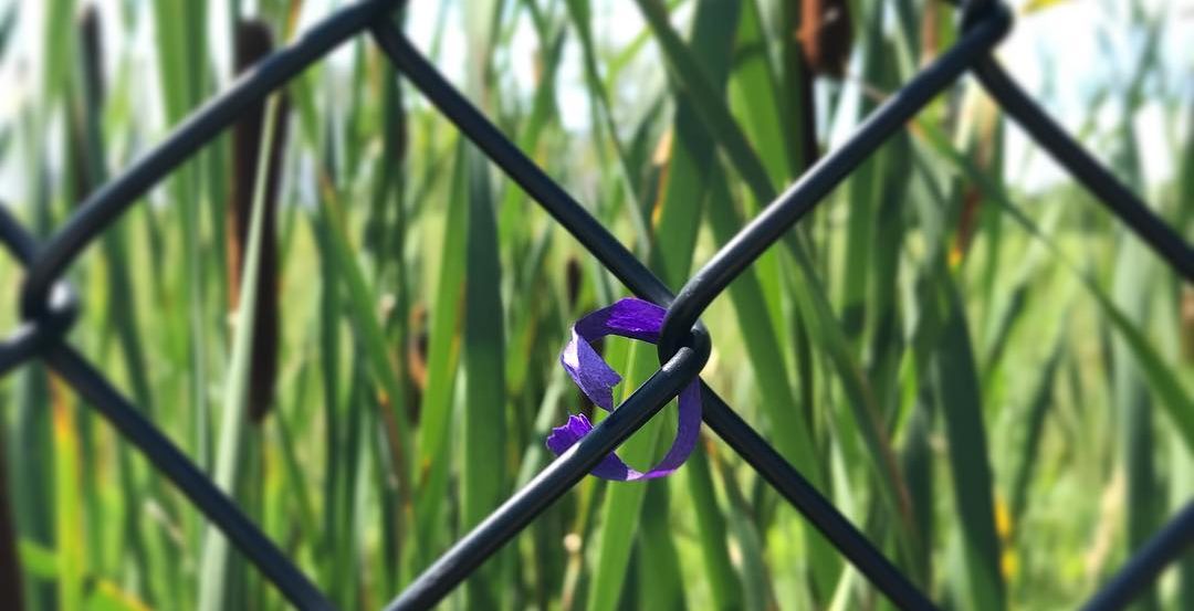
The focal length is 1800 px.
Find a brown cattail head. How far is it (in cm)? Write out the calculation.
Position in the image: (241, 218)
Endpoints: (252, 20), (259, 421)
Apparent size = sqrt((259 - 252)^2 + (421 - 20)^2) = 401 px
Actual size: about 15.5 cm
Depth = focal length * actual size / apparent size = 1800 * 15.5 / 401 = 69.6 cm
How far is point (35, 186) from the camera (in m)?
0.782
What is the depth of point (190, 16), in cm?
66.0
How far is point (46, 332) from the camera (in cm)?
50.1
